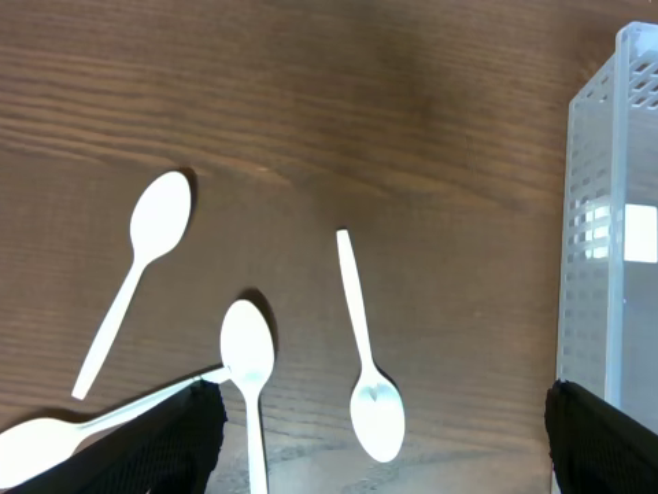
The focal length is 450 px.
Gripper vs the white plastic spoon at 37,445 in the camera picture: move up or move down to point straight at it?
Down
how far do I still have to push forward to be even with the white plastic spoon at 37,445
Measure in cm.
Approximately 13.6 cm
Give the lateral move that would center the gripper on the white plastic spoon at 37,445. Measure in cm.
23.0 cm left
